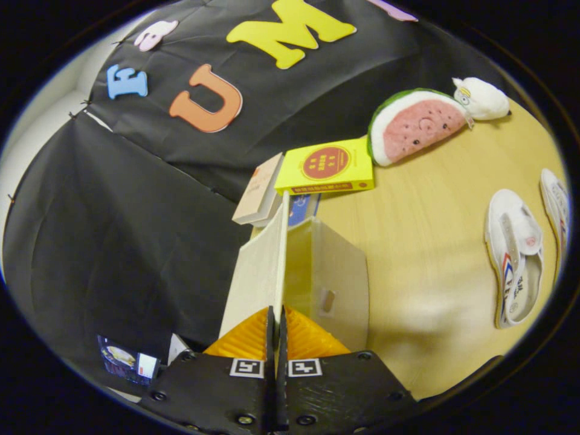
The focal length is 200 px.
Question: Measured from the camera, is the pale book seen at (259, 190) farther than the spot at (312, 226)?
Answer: yes

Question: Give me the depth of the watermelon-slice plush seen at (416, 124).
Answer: about 31.0 cm

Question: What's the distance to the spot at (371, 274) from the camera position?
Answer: about 34.0 cm

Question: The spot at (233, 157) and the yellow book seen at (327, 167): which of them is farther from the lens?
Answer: the spot at (233, 157)

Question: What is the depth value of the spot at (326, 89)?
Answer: about 50.3 cm

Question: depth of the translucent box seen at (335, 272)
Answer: about 24.8 cm

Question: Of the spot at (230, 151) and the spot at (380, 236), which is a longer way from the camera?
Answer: the spot at (230, 151)

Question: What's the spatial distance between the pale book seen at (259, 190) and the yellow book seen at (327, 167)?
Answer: about 23.4 cm

